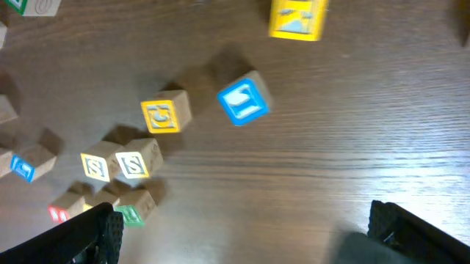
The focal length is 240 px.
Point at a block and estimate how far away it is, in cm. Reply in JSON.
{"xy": [167, 109], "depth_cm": 20.3}
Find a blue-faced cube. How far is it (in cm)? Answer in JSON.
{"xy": [33, 161], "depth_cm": 28.7}
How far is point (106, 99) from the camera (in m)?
0.253
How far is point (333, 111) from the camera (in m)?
0.200
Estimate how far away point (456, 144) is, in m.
0.188
